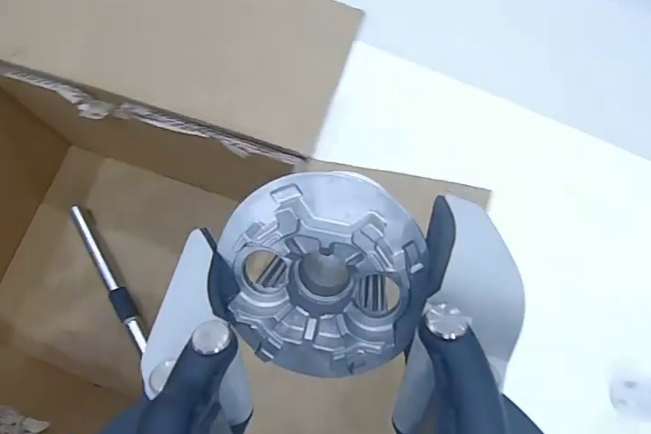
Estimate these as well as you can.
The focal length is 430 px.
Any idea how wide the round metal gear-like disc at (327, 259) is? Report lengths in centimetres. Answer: 4.9 centimetres
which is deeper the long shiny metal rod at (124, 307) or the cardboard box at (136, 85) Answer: the long shiny metal rod
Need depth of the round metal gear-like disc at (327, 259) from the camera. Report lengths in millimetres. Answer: 109 millimetres
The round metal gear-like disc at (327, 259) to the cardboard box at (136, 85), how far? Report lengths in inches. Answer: 10.2 inches
